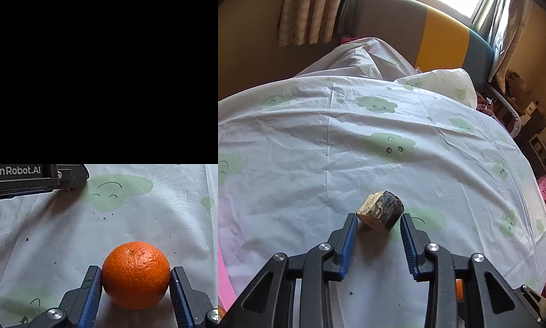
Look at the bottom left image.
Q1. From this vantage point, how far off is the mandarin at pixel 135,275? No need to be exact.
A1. roughly 11 cm

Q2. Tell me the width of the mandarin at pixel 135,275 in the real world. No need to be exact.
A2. roughly 4 cm

